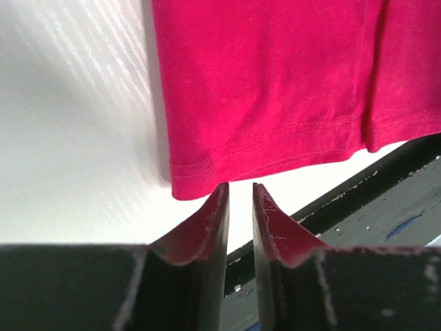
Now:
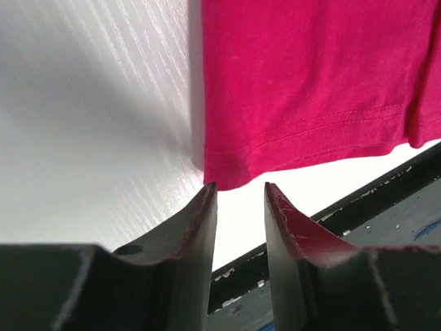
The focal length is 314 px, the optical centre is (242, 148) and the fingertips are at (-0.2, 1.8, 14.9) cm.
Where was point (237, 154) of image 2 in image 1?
[199, 167]
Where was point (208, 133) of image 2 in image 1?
[171, 149]
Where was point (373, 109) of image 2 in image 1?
[324, 120]
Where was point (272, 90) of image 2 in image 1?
[227, 108]
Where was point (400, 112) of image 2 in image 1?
[351, 121]
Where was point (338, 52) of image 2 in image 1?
[285, 71]
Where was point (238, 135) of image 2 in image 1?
[199, 149]
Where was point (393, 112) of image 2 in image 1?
[344, 121]
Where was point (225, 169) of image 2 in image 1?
[189, 180]
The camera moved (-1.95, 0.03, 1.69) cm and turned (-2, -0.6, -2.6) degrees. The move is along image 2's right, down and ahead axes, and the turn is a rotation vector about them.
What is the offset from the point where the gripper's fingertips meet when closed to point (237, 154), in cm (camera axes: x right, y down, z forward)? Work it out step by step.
Match in image 1: (199, 167)
Lens distortion: small
With the camera's turn undone = (199, 167) rotated by (2, 0.6, 2.6) degrees = (202, 154)
Disparity in x = 202 − 237 = -35 px
Pixels from centre = 202 − 242 = -40 px
Depth = (focal length × move right − pixels from centre × move ahead) ÷ disparity = (314 × (-1.95) − (-40) × 1.69) ÷ (-35) = (-612.3 − (-67.6)) ÷ (-35) = -544.7 ÷ (-35) = 15.6 cm
Right of the camera = (x − centre x) × depth ÷ focal length = (237 − 242) × 15.6 ÷ 314 = -0.2 cm
Down from the camera = (y − centre y) × depth ÷ focal length = (154 − 148) × 15.6 ÷ 314 = 0.3 cm
Offset = (right, down, depth) − fingertips = (-0.2, 0.3, 15.6) − (-0.2, 1.8, 14.9) = (0.0, -1.5, 0.7) cm
Between the fingers? maybe
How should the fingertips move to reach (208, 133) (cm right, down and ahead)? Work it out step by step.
Match in image 1: (171, 149)
Lens distortion: small
With the camera's turn undone = (171, 149) rotated by (2, 0.6, 2.6) degrees = (175, 135)
Disparity in x = 175 − 208 = -33 px
Pixels from centre = 175 − 242 = -67 px
Depth = (focal length × move right − pixels from centre × move ahead) ÷ disparity = (314 × (-1.95) − (-67) × 1.69) ÷ (-33) = (-612.3 − (-113.23)) ÷ (-33) = -499.07 ÷ (-33) = 15.1 cm
Right of the camera = (x − centre x) × depth ÷ focal length = (208 − 242) × 15.1 ÷ 314 = -1.6 cm
Down from the camera = (y − centre y) × depth ÷ focal length = (133 − 148) × 15.1 ÷ 314 = -0.7 cm
Offset = (right, down, depth) − fingertips = (-1.6, -0.7, 15.1) − (-0.2, 1.8, 14.9) = (-1.4, -2.5, 0.2) cm
Between the fingers? no
